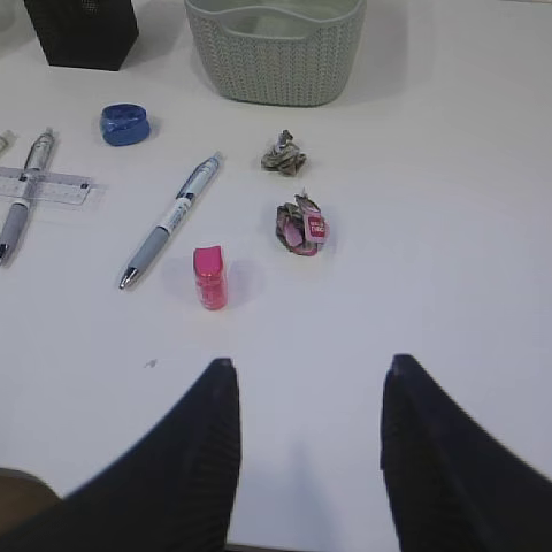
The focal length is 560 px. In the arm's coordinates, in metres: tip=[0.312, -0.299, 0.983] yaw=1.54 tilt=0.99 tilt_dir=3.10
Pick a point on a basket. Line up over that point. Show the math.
Basket: pixel (277, 52)
Going straight down, the gripper lands at: (299, 518)
Offset right in the image ≈ -0.016 m
Offset up in the image ≈ 0.353 m
Image right, in the arm's axes = (cos(yaw), sin(yaw)) = (cos(1.54), sin(1.54)) = (0.031, 1.000)
Image up, in the arm's axes = (-sin(yaw), cos(yaw)) = (-1.000, 0.031)
Move = offset right × image right + offset up × image up = -0.016 × (0.031, 1.000) + 0.353 × (-1.000, 0.031) = (-0.353, -0.005) m
New position = tip + move = (0.312, -0.299) + (-0.353, -0.005) = (-0.041, -0.304) m
Distance to move = √((-0.353)² + (-0.005)²) = 0.353 m
Lined up to begin with (within 0.02 m)? 0.353 ≥ 0.02, so no
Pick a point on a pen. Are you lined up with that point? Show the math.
Pen: pixel (208, 169)
Going straight down, the gripper lands at: (299, 518)
Offset right in the image ≈ -0.073 m
Offset up in the image ≈ 0.266 m
Image right, in the arm's axes = (cos(yaw), sin(yaw)) = (cos(1.54), sin(1.54)) = (0.031, 1.000)
Image up, in the arm's axes = (-sin(yaw), cos(yaw)) = (-1.000, 0.031)
Move = offset right × image right + offset up × image up = -0.073 × (0.031, 1.000) + 0.266 × (-1.000, 0.031) = (-0.268, -0.065) m
New position = tip + move = (0.312, -0.299) + (-0.268, -0.065) = (0.044, -0.364) m
Distance to move = √((-0.268)² + (-0.065)²) = 0.276 m
Lined up (within 0.02 m)? 0.276 ≥ 0.02, so no
